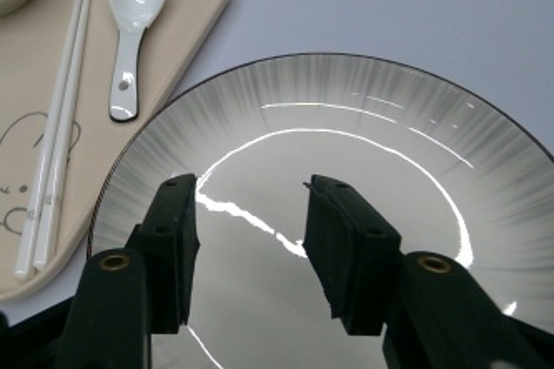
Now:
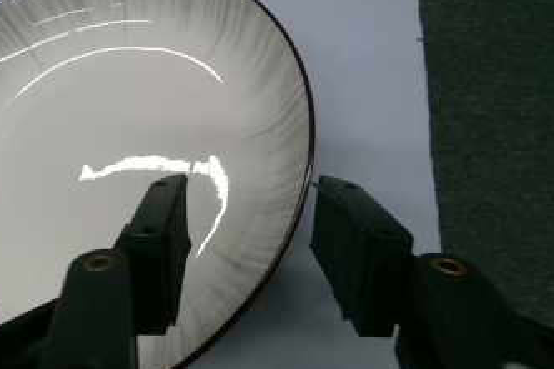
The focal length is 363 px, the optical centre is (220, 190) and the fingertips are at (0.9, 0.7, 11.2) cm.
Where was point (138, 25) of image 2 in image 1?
[374, 119]
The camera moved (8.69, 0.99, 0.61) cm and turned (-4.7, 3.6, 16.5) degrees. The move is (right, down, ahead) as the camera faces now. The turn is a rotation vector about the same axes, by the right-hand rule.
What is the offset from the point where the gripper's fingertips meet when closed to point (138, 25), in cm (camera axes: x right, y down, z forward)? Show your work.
In image 1: (374, 119)
Lens distortion: small
Corrected for the turn = (374, 119) rotated by (4.7, -3.6, -16.5) degrees = (321, 52)
Parallax in x = 321 − 138 = 183 px
Pixels from centre = 321 − 220 = 101 px
Depth = (focal length × move right − pixels from centre × move ahead) ÷ parallax = (363 × 8.69 − 101 × 0.61) ÷ 183 = (3154.47 − 61.61) ÷ 183 = 3092.86 ÷ 183 = 16.9 cm
Right of the camera = (x − centre x) × depth ÷ focal length = (138 − 220) × 16.9 ÷ 363 = -3.8 cm
Down from the camera = (y − centre y) × depth ÷ focal length = (25 − 190) × 16.9 ÷ 363 = -7.7 cm
Offset = (right, down, depth) − fingertips = (-3.8, -7.7, 16.9) − (0.9, 0.7, 11.2) = (-4.7, -8.4, 5.7) cm
Would closing now pinch that exact spot? no
